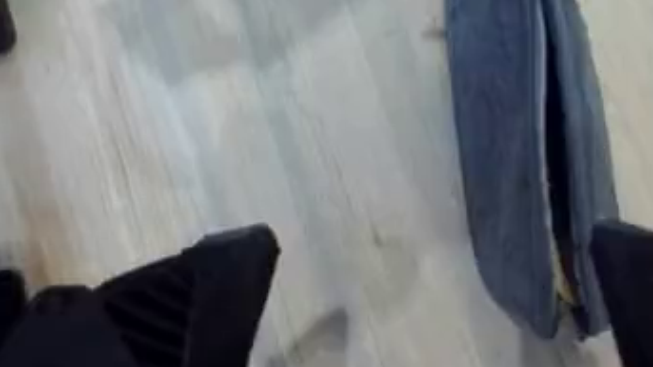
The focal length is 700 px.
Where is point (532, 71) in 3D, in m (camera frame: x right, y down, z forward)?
(0.099, -0.054, 0.326)

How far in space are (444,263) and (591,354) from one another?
0.10 m

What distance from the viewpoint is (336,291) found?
1.331ft

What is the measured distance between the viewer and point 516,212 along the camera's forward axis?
0.33 metres

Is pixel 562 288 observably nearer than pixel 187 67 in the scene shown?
Yes

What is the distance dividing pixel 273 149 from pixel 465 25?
0.441 ft

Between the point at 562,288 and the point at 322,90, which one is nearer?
the point at 562,288

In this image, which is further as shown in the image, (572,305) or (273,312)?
(273,312)

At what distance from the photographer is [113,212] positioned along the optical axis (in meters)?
0.42

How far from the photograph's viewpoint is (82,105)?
43.9 centimetres

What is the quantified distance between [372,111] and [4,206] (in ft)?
0.72

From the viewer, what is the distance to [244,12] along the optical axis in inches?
17.39

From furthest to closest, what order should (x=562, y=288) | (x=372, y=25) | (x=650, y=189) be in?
(x=372, y=25), (x=650, y=189), (x=562, y=288)

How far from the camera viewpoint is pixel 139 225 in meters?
0.42

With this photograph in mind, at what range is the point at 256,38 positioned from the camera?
1.437ft

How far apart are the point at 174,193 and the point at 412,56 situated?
0.16m

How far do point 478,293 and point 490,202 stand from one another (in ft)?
0.21

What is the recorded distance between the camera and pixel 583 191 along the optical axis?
1.036 feet

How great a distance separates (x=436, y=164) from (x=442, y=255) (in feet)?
0.18

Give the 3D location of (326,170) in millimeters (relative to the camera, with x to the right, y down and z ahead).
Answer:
(1, -8, 419)

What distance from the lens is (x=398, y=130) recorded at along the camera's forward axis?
16.53 inches

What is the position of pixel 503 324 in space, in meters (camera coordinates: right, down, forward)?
(0.103, 0.082, 0.393)

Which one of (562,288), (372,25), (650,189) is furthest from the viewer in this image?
(372,25)
